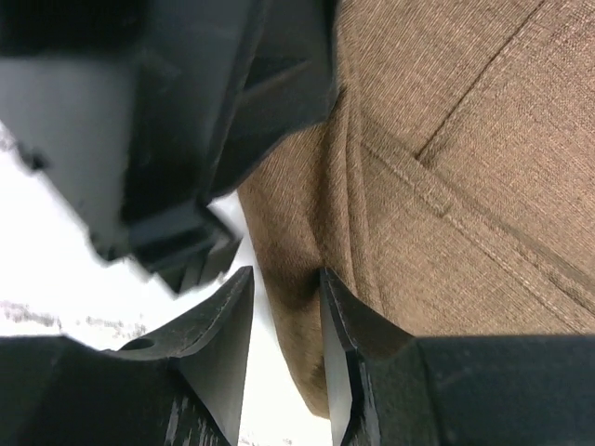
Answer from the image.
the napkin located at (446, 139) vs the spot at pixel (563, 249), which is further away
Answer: The spot at pixel (563, 249)
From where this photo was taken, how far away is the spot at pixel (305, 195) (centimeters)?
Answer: About 14.2 cm
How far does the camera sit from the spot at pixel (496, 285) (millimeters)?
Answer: About 175 mm
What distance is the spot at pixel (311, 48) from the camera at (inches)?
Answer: About 3.7 in
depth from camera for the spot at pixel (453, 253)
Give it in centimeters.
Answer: About 16.6 cm
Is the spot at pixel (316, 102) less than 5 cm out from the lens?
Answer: No
